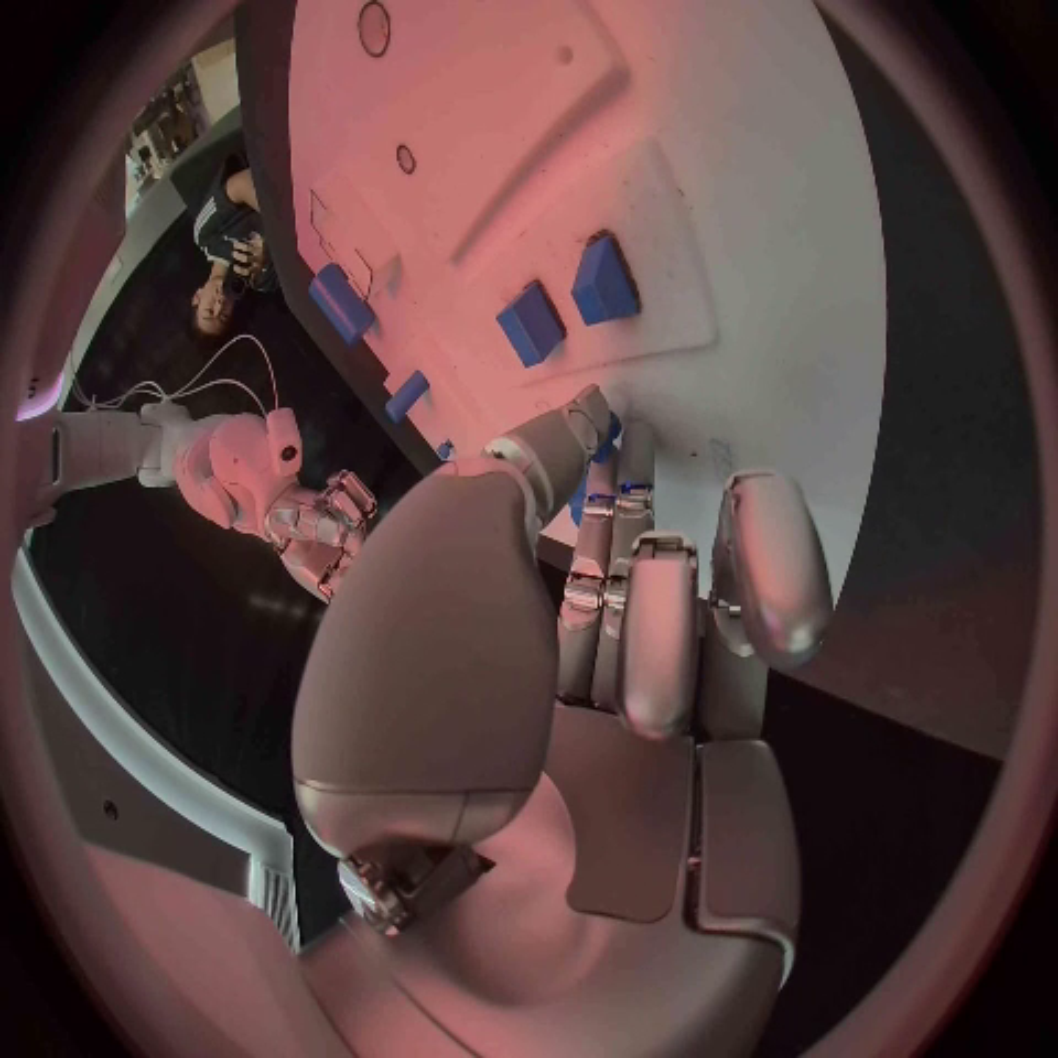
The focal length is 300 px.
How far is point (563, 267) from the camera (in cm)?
9.5
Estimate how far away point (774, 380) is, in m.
0.074
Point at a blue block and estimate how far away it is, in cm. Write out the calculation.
Location: (530, 320)
Opposite edges: (516, 297), (548, 352)
Apparent size = √((548 − 516)² + (352 − 297)²) = 64 px
Actual size ≈ 2.2 cm
Depth = focal length × actual size / apparent size = 300 × 2.2 / 64 = 10.3 cm
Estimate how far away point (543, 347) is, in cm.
11.2
